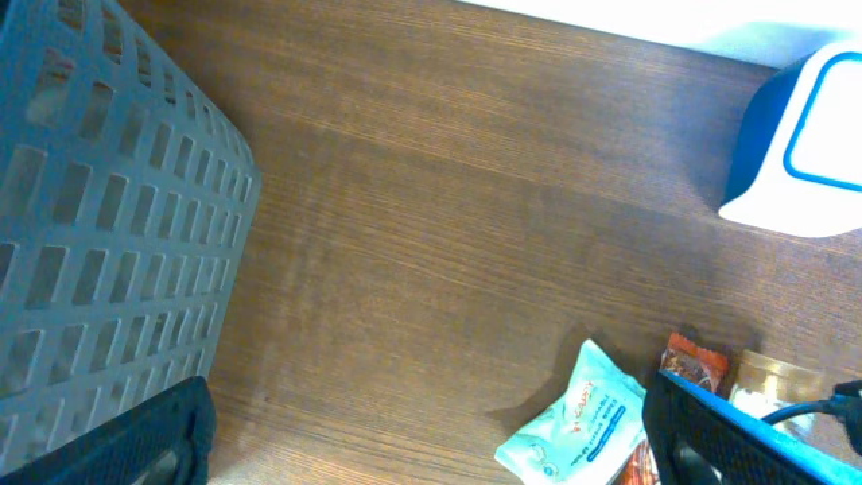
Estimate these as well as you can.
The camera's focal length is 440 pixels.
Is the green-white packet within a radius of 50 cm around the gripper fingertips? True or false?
true
